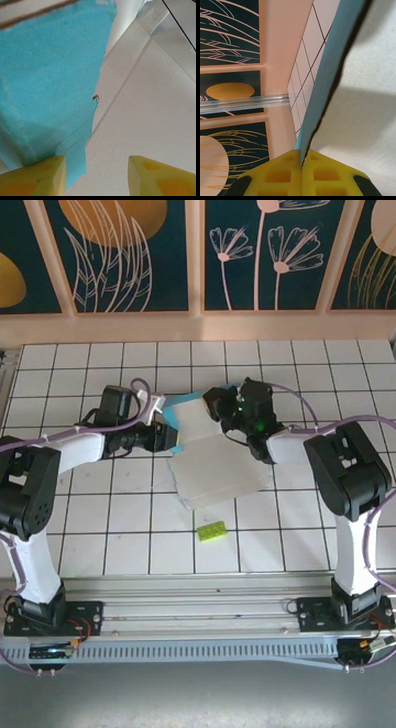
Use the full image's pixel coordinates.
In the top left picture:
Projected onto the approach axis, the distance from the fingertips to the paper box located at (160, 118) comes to 4.4in.
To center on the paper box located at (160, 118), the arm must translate right.
